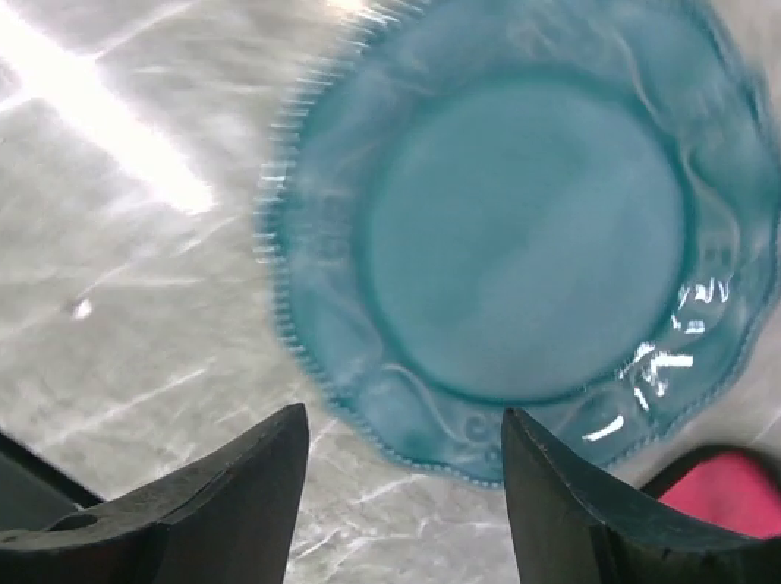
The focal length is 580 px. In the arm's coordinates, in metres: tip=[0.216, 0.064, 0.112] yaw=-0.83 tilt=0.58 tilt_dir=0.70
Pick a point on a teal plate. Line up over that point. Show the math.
Teal plate: at (526, 204)
Where the gripper would land: (407, 321)
Gap right in the image: about 0.050 m
Gap up in the image: about 0.048 m
Image right, in the arm's axes = (cos(yaw), sin(yaw)) = (cos(-0.83), sin(-0.83)) = (0.675, -0.738)
Image up, in the arm's axes = (-sin(yaw), cos(yaw)) = (0.738, 0.675)
Move = gap right * image right + gap up * image up = 0.050 * (0.675, -0.738) + 0.048 * (0.738, 0.675) = (0.069, -0.004) m
New position = tip + move = (0.216, 0.064) + (0.069, -0.004) = (0.285, 0.060) m
Distance to move = sqrt(0.069^2 + (-0.004)^2) = 0.069 m
Lined up to begin with (within 0.02 m)? 0.069 >= 0.02, so no
